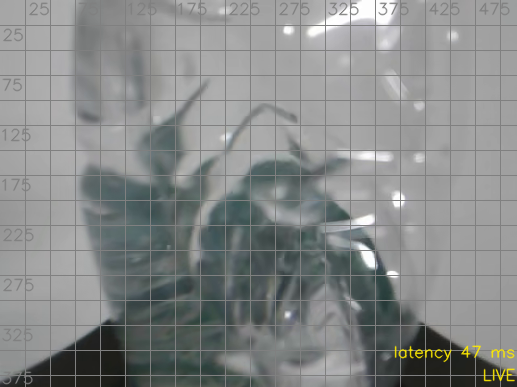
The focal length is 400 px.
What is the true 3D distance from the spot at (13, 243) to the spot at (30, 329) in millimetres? As the crow flies, the spot at (13, 243) to the spot at (30, 329) is 48 mm.
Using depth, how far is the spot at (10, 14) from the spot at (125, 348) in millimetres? The direct distance between the spot at (10, 14) and the spot at (125, 348) works out to 299 mm.
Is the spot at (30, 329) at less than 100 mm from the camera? No
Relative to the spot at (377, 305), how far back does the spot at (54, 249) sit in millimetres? How much farther the spot at (54, 249) is than the spot at (377, 305) from the camera: 161 mm.
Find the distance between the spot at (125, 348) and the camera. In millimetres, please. From the viewpoint of this photo, the spot at (125, 348) is 69 mm away.
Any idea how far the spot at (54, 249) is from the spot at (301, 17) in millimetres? The spot at (54, 249) and the spot at (301, 17) are 276 mm apart.
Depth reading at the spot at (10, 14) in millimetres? From the viewpoint of this photo, the spot at (10, 14) is 281 mm away.
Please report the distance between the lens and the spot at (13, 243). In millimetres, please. From the lens, the spot at (13, 243) is about 223 mm away.
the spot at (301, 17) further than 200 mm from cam Yes
